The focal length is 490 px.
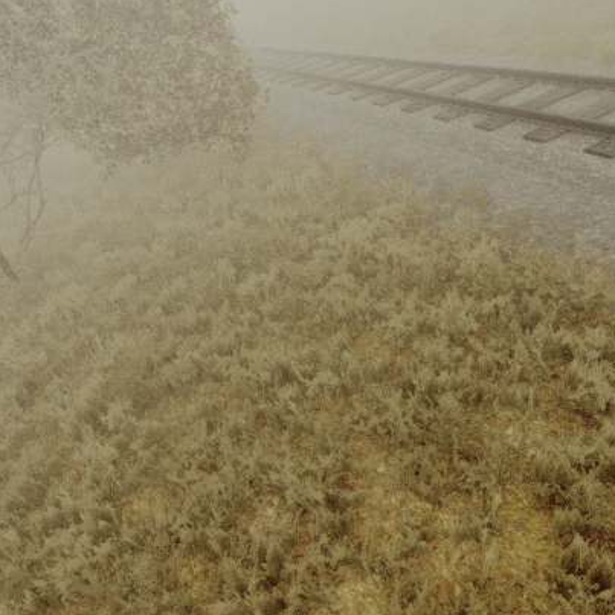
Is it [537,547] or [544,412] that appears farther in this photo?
[544,412]

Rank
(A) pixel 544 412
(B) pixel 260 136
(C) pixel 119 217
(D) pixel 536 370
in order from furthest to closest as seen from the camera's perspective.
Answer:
(B) pixel 260 136, (C) pixel 119 217, (D) pixel 536 370, (A) pixel 544 412

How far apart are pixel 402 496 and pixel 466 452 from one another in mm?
661

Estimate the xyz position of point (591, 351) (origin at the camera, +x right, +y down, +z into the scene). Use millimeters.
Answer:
(2451, 359, 4541)

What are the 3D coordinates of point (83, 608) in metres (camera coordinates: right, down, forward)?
(-1.82, 2.40, 4.03)

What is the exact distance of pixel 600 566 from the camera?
3375 millimetres

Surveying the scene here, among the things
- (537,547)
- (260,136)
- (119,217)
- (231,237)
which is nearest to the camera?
(537,547)

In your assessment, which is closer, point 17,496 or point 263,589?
point 263,589

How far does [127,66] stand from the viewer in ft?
28.3

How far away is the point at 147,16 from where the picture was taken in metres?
9.04

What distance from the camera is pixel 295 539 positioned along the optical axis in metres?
4.06

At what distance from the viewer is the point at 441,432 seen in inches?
169

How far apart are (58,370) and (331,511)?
4148 millimetres

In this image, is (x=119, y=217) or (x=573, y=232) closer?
(x=573, y=232)

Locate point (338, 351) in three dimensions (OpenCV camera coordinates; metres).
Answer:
(0.31, 0.45, 5.37)

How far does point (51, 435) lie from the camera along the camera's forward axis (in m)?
5.60

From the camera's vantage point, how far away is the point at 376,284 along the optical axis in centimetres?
620

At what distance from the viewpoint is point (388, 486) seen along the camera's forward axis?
418 centimetres

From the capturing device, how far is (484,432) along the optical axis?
456 centimetres

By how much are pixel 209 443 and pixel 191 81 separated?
7117mm

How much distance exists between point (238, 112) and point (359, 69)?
4.57 meters

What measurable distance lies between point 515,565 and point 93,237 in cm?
772

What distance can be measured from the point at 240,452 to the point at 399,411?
4.77ft
